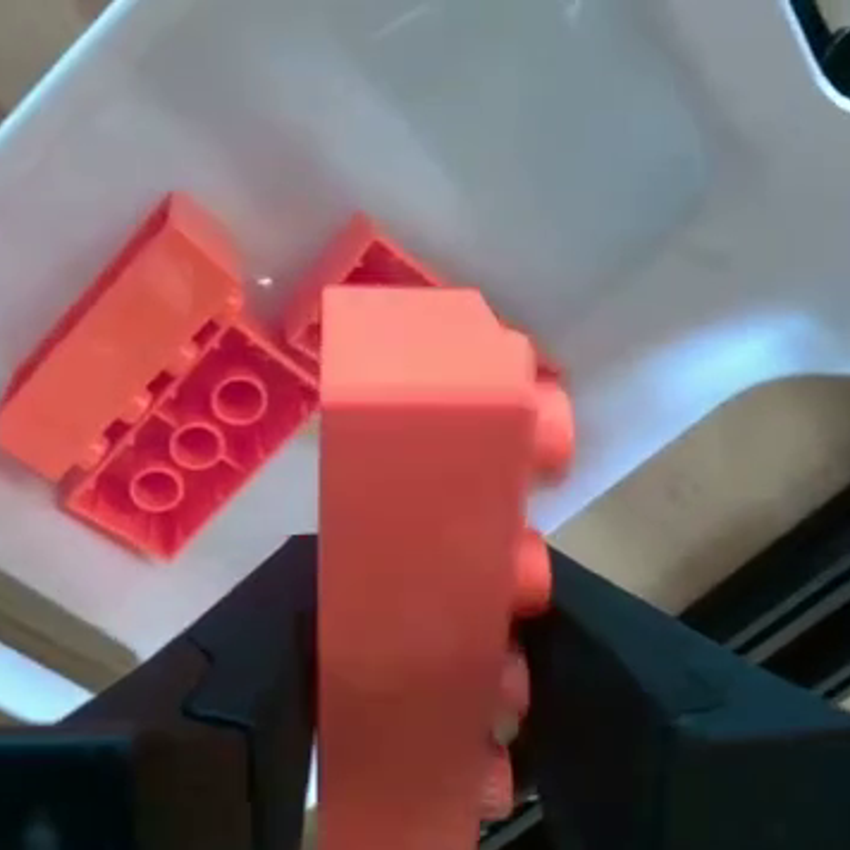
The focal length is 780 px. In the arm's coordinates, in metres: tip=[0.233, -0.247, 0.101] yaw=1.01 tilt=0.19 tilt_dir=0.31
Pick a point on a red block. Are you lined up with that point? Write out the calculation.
Red block: pixel (419, 514)
Where the gripper would land: (417, 562)
Error right in the image ~ -0.007 m
Error up in the image ~ 0.025 m
Image right, in the arm's axes = (cos(yaw), sin(yaw)) = (cos(1.01), sin(1.01)) = (0.532, 0.847)
Image up, in the arm's axes = (-sin(yaw), cos(yaw)) = (-0.847, 0.532)
Move = error right * image right + error up * image up = -0.007 * (0.532, 0.847) + 0.025 * (-0.847, 0.532) = (-0.025, 0.007) m
Goal = tip + move = (0.233, -0.247) + (-0.025, 0.007) = (0.208, -0.240) m
Length of the move = sqrt((-0.025)**2 + 0.007**2) = 0.026 m
Lined up (within 0.02 m)? 0.026 >= 0.02, so no
